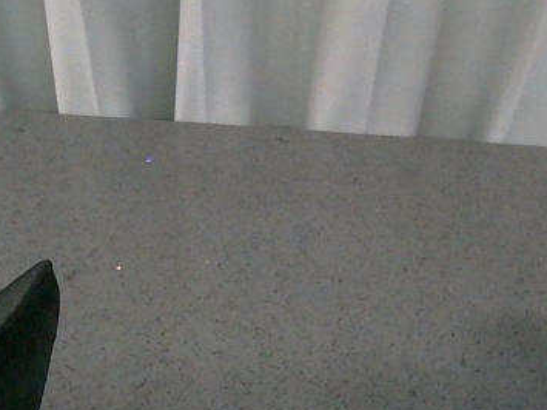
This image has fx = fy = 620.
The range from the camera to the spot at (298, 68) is 0.64 m.
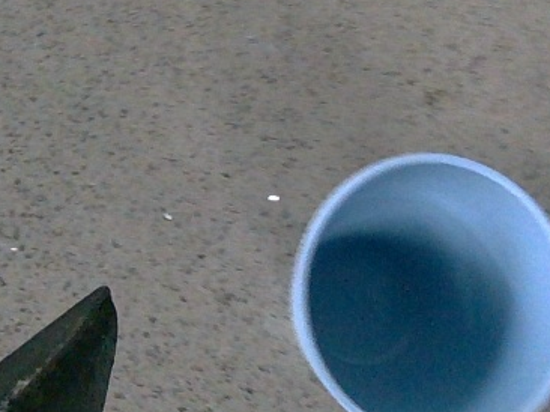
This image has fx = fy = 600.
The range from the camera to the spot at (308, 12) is 0.29 m.
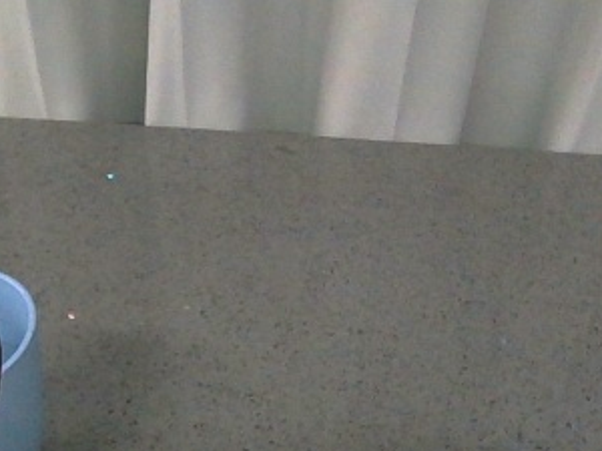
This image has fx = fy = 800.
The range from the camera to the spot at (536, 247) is 0.57 m.
